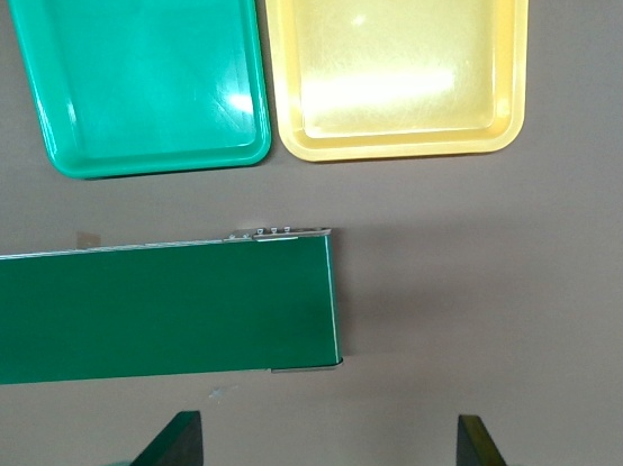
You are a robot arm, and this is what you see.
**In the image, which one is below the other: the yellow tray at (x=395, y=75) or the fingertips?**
the fingertips

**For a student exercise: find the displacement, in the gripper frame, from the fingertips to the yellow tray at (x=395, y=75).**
5.0 centimeters to the right, then 23.3 centimeters up, then 34.5 centimeters forward

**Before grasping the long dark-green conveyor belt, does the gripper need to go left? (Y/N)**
Y

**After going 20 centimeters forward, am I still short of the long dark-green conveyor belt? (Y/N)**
Y

